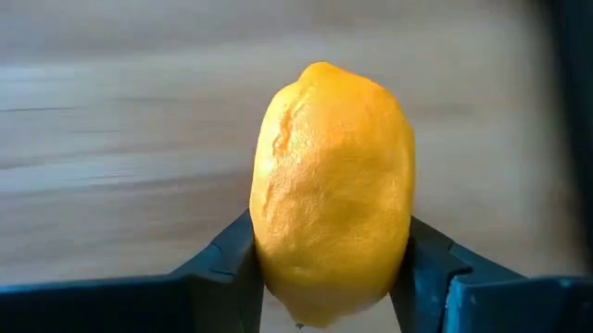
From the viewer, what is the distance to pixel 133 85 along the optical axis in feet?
0.46

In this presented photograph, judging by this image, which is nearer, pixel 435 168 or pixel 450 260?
pixel 450 260

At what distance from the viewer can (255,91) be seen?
14.3 centimetres

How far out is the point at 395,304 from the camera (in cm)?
9.1

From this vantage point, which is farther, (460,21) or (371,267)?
(460,21)

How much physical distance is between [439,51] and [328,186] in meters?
0.12

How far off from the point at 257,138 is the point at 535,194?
0.459ft

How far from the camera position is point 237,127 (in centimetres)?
14.2

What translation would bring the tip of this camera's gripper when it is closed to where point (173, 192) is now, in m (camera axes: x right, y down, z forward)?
(-0.070, -0.007, 0.029)

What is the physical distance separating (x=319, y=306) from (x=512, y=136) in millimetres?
133

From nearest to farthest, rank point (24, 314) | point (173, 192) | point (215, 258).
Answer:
point (24, 314)
point (215, 258)
point (173, 192)

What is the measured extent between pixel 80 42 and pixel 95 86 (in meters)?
0.02

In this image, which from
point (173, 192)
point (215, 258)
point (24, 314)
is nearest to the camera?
point (24, 314)

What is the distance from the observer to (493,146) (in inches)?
5.86

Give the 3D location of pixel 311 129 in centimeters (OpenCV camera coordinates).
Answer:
(0.2, -1.0, 7.8)

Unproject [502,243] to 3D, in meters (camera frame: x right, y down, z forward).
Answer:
(0.098, 0.037, 0.146)

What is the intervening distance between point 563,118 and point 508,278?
13.9 centimetres

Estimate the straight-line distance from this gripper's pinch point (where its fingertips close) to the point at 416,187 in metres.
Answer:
0.06

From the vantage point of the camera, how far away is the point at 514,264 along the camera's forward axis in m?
0.14

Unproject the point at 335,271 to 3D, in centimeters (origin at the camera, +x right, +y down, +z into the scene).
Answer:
(0.8, 2.6, 7.5)

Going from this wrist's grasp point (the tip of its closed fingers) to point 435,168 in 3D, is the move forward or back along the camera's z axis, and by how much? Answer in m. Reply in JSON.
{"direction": "forward", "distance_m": 0.037}

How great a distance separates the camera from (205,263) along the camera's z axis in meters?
0.06

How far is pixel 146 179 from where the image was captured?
0.450 feet

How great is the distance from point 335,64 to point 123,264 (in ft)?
0.44

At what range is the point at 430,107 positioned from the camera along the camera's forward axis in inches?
5.84

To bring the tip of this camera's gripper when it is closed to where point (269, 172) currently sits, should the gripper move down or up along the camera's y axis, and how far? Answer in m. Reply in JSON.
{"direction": "up", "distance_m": 0.017}

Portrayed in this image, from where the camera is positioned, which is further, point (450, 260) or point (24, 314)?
point (450, 260)
